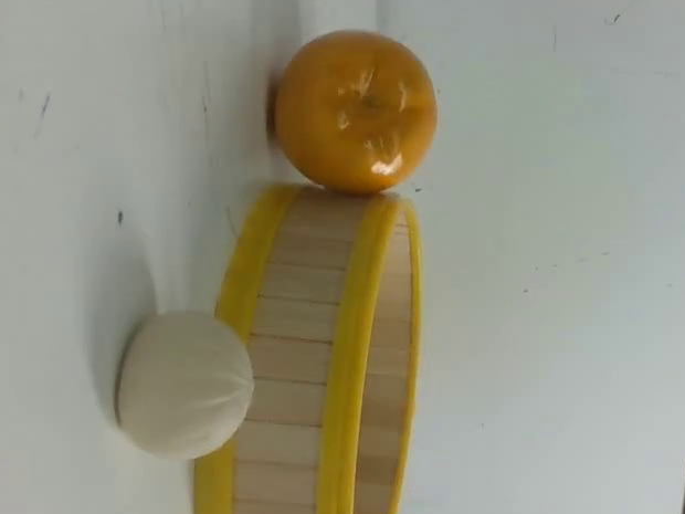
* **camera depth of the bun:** 13.6 in
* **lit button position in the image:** Not in view
